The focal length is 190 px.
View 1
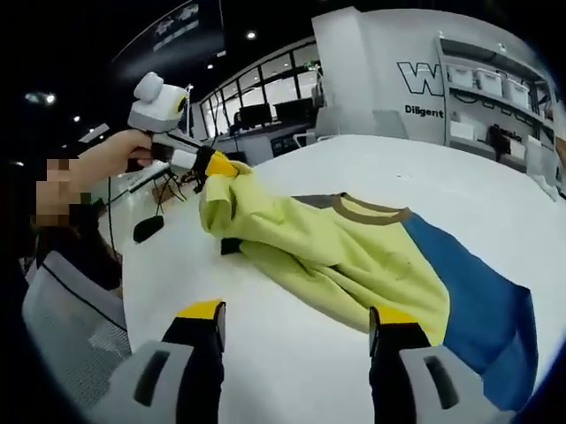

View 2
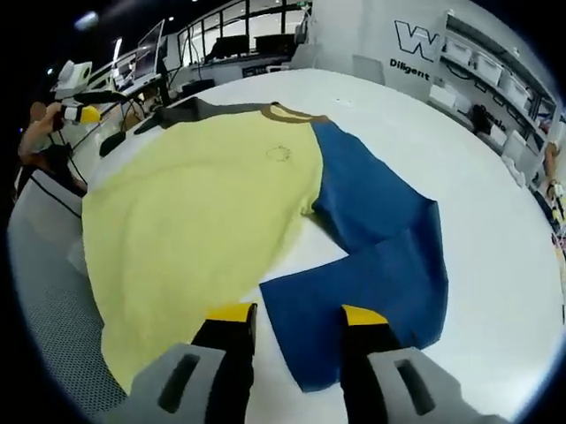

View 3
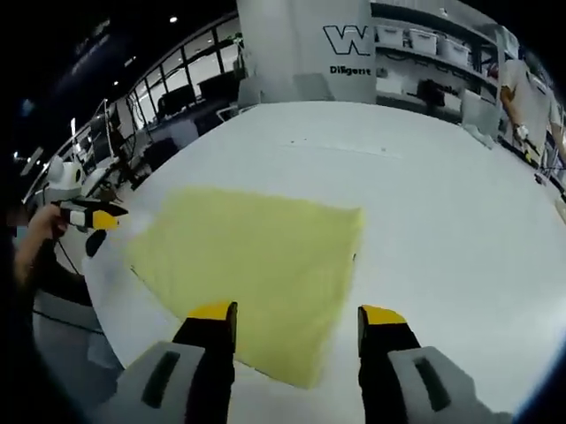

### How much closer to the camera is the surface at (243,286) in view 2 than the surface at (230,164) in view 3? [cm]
28.8

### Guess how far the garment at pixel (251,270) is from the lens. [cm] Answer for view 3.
21.1

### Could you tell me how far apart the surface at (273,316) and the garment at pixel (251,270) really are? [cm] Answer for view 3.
6.4

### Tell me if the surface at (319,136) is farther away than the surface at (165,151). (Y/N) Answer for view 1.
Y.

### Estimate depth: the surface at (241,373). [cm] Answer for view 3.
12.8

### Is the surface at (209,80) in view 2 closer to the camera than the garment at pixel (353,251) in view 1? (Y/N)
N.

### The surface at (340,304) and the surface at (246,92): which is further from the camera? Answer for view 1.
surface at (246,92)

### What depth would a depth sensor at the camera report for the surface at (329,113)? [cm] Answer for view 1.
190.2

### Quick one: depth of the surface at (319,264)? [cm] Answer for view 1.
18.7

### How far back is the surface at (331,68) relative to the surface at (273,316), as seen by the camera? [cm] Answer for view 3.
162.6

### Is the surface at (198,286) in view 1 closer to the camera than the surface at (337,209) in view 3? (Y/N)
Y.

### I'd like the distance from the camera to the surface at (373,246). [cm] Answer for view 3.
21.2

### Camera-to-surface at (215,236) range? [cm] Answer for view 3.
25.6

